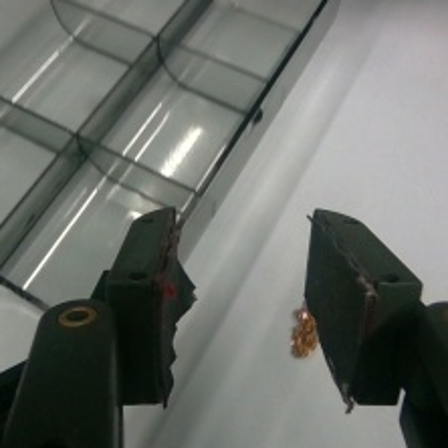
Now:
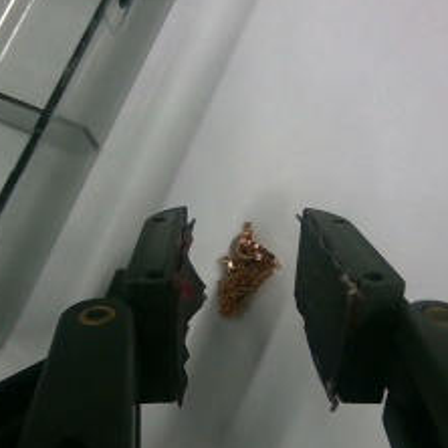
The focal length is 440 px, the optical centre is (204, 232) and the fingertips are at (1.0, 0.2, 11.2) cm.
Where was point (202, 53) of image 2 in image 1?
[289, 158]
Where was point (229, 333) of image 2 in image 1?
[296, 370]
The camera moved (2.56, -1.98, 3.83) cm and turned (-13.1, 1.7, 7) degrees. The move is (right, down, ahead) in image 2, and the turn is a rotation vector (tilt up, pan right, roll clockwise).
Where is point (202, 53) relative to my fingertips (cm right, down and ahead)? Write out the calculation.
Match in image 1: (289, 158)
Lens distortion: small
Without the rotation = (289, 158) rotated by (13.1, -1.7, -7) degrees = (264, 39)
Shift in x = 264 - 202 = 62 px
Pixels from centre = 264 - 204 = 60 px
Depth = (focal length × move right - pixels from centre × move ahead) / shift = (440 × 2.56 - 60 × 3.83) / 62 = (1126.4 - 229.8) / 62 = 896.6 / 62 = 14.5 cm
Right of the camera = (x - centre x) × depth / focal length = (202 - 204) × 14.5 / 440 = -0.1 cm
Down from the camera = (y - centre y) × depth / focal length = (53 - 232) × 14.5 / 440 = -5.9 cm
Offset = (right, down, depth) - fingertips = (-0.1, -5.9, 14.5) - (1.0, 0.2, 11.2) = (-1.1, -6.1, 3.3) cm
Would closing now pinch that exact spot? no
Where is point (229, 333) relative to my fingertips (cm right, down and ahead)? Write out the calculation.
Match in image 1: (296, 370)
Lens distortion: small
Without the rotation = (296, 370) rotated by (13.1, -1.7, -7) degrees = (288, 254)
Shift in y = 254 - 333 = -79 px
Pixels from centre = 254 - 232 = 22 px
Depth = (focal length × move down - pixels from centre × move ahead) / shift = (440 × (-1.98) - 22 × 3.83) / (-79) = (-871.2 - 84.26) / (-79) = -955.46 / (-79) = 12.1 cm
Right of the camera = (x - centre x) × depth / focal length = (229 - 204) × 12.1 / 440 = 0.7 cm
Down from the camera = (y - centre y) × depth / focal length = (333 - 232) × 12.1 / 440 = 2.8 cm
Offset = (right, down, depth) - fingertips = (0.7, 2.8, 12.1) - (1.0, 0.2, 11.2) = (-0.3, 2.6, 0.9) cm
Would closing now pinch that exact spot? no
